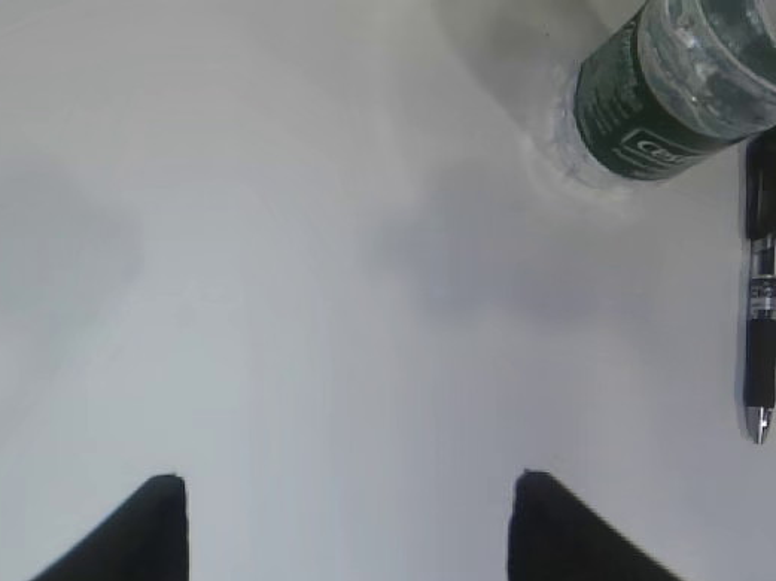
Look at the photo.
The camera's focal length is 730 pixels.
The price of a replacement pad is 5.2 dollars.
Operator: Distance the end effector must still advance to draw even with the bottle at 685,82 in inches?
Robot: Approx. 5.7 inches
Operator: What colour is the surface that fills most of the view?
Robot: The surface is a pale greyish white.
Operator: On the wrist camera, does the arm need to shift up or down to be pointed dead at the bottle at 685,82?
Robot: Up
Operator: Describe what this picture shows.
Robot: A pale, smooth surface is seen with a clear bottle with a dark green label at the top right, a black and silver pen at the right edge, and two dark gripper fingers at the bottom.
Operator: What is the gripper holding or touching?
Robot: Nothing, it looks empty.
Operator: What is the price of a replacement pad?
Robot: A replacement pad costs 5.2 dollars.
